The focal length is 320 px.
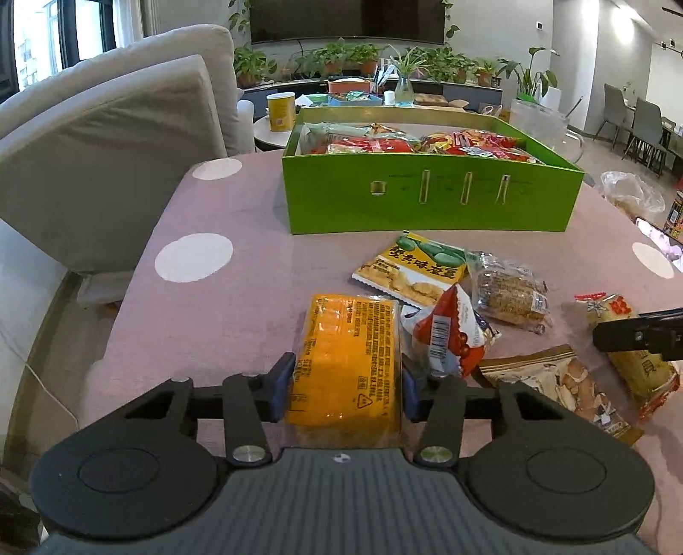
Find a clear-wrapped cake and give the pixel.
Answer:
(508, 295)

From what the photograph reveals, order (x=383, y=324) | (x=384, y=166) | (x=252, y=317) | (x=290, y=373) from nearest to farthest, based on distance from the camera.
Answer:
(x=290, y=373) → (x=383, y=324) → (x=252, y=317) → (x=384, y=166)

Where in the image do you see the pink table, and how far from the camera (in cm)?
(239, 295), 21.9 cm

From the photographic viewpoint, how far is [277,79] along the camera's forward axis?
202.9 cm

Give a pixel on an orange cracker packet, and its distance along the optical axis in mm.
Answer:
(348, 359), 132 mm

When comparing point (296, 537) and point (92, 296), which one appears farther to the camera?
point (92, 296)

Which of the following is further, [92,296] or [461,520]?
[92,296]

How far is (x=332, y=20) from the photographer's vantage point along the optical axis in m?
1.813

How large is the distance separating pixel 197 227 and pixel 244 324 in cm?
14.7

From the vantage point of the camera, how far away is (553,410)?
71 mm

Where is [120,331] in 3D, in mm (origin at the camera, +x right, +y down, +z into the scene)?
(-164, 32, 193)

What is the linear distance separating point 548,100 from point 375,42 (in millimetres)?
1755

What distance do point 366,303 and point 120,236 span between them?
0.715 metres

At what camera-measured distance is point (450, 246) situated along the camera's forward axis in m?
0.257

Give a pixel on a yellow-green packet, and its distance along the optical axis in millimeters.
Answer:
(412, 269), 214 millimeters

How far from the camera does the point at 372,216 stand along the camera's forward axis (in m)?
0.265

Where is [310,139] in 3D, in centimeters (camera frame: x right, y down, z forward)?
(-3.7, -16.6, 33.1)

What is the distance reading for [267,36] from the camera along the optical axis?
1805 millimetres

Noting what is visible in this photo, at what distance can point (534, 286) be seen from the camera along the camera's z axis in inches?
7.31

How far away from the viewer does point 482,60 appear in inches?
87.90

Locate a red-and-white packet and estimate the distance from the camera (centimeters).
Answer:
(446, 337), 14.3 centimeters

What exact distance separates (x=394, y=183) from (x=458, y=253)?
0.076 metres

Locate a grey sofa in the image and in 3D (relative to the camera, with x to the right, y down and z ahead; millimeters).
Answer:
(107, 141), at (-388, -241, 380)
